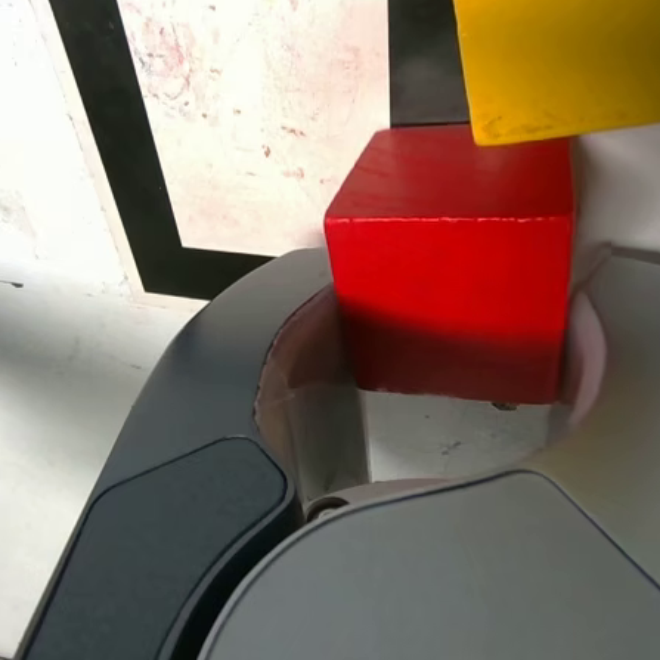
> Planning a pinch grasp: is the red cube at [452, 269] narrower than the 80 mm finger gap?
yes
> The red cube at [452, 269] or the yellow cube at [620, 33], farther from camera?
the red cube
